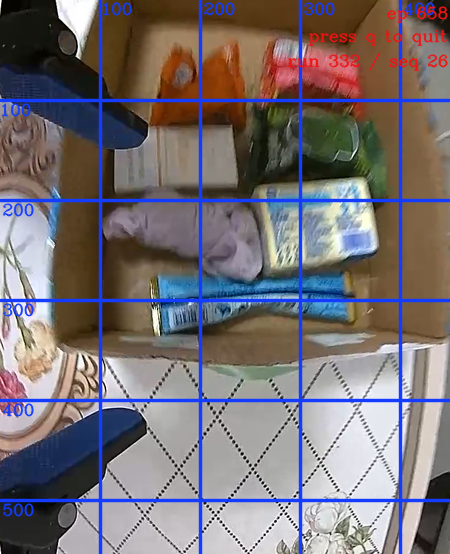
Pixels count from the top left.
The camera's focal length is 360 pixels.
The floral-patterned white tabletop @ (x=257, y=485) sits 30cm from the camera.
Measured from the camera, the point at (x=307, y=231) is 27cm away.
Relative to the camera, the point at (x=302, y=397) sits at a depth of 31cm.
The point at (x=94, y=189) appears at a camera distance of 26cm.
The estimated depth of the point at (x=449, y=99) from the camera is 124cm.
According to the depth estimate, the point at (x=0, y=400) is 28cm from the camera.
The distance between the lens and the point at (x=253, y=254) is 26cm.
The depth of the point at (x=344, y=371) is 32cm.
